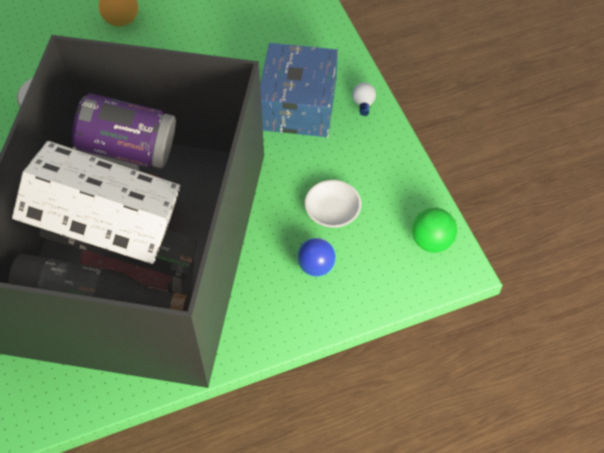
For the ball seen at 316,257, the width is 0.05 metres.
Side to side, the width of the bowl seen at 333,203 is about 0.08 metres.
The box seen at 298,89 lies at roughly 1.41 metres from the camera.
